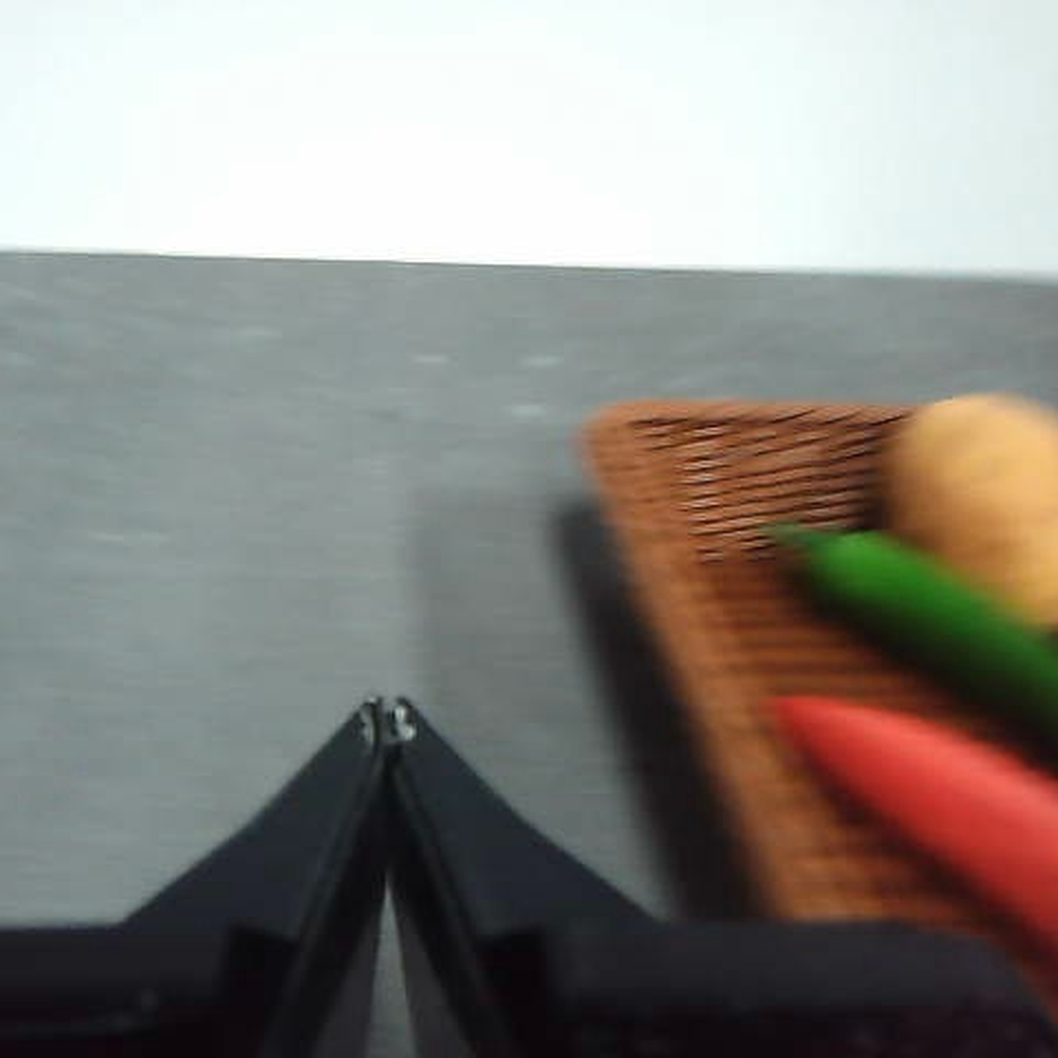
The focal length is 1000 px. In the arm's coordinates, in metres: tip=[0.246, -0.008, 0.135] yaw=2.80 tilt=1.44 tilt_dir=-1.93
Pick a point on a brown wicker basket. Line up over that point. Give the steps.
Brown wicker basket: pixel (721, 571)
Where the gripper would land: below the image
Gap right in the image ≈ 0.137 m
Gap up in the image ≈ 0.238 m
Image right, in the arm's axes = (cos(yaw), sin(yaw)) = (cos(2.80), sin(2.80)) = (-0.942, 0.335)
Image up, in the arm's axes = (-sin(yaw), cos(yaw)) = (-0.335, -0.942)
Move = gap right × image right + gap up × image up = 0.137 × (-0.942, 0.335) + 0.238 × (-0.335, -0.942) = (-0.209, -0.178) m
Target = tip + move = (0.246, -0.008) + (-0.209, -0.178) = (0.037, -0.186) m
Distance to move = √((-0.209)² + (-0.178)²) = 0.275 m
Lined up before the move (within 0.02 m)? 0.275 ≥ 0.02, so no
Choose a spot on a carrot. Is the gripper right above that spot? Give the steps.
Carrot: pixel (957, 799)
Where the gripper would land: below the image
Gap right in the image ≈ 0.154 m
Gap up in the image ≈ 0.100 m
Image right, in the arm's axes = (cos(yaw), sin(yaw)) = (cos(2.80), sin(2.80)) = (-0.942, 0.335)
Image up, in the arm's axes = (-sin(yaw), cos(yaw)) = (-0.335, -0.942)
Move = gap right × image right + gap up × image up = 0.154 × (-0.942, 0.335) + 0.100 × (-0.335, -0.942) = (-0.179, -0.043) m
Target = tip + move = (0.246, -0.008) + (-0.179, -0.043) = (0.067, -0.051) m
Distance to move = √((-0.179)² + (-0.043)²) = 0.184 m
Lined up (within 0.02 m)? 0.184 ≥ 0.02, so no
